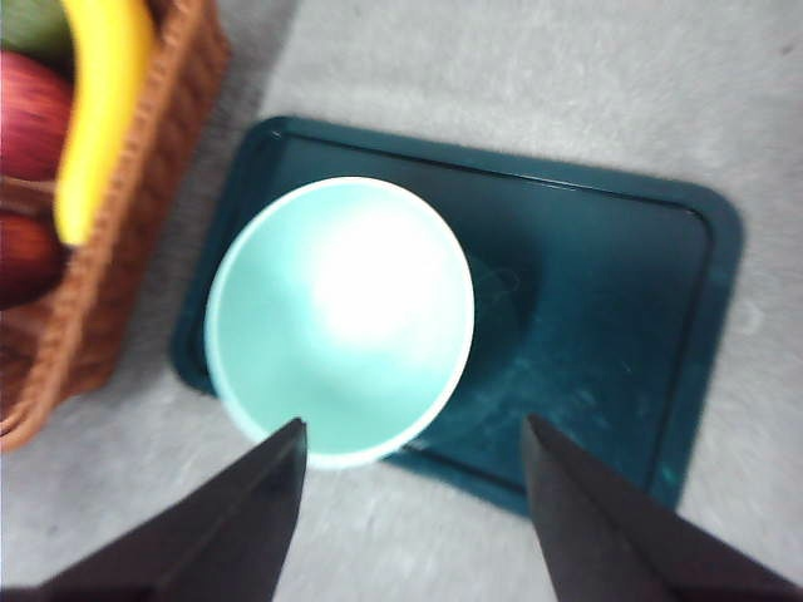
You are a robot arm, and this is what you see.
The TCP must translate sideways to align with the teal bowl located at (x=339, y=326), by 1.5 in to the left.
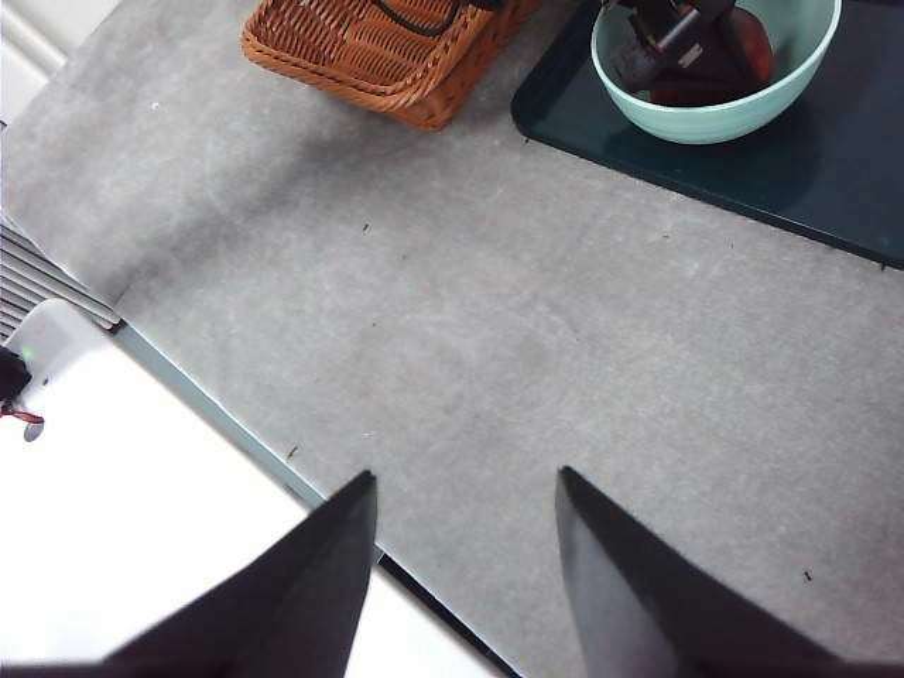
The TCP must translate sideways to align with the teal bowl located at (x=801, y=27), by 7.0 in to the right.
